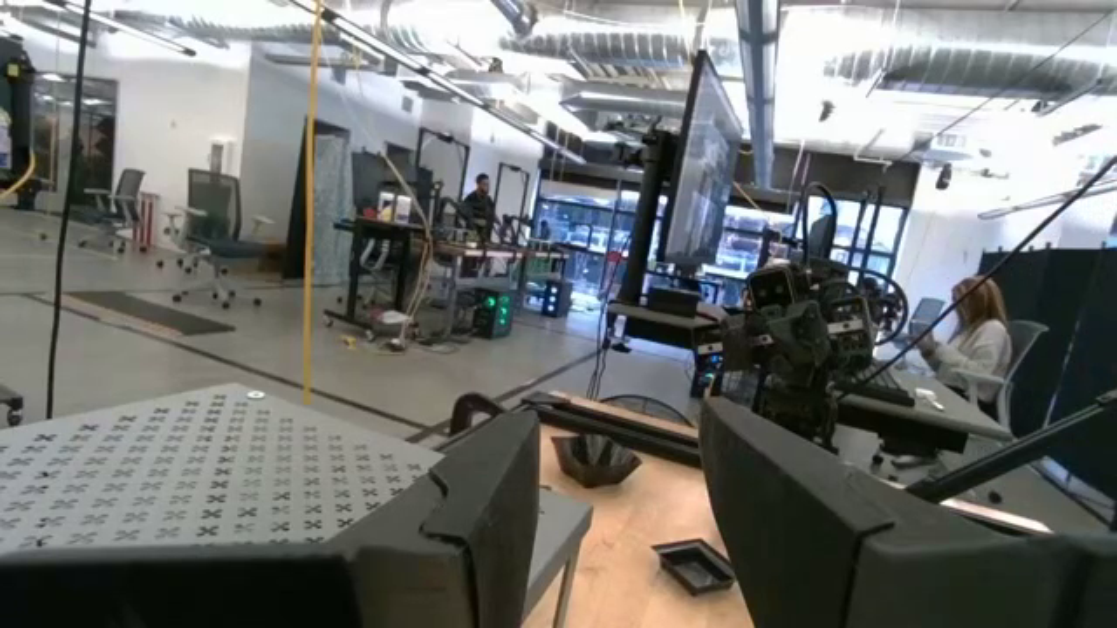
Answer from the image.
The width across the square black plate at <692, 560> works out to 5.9 cm.
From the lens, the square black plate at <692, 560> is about 50.9 cm away.
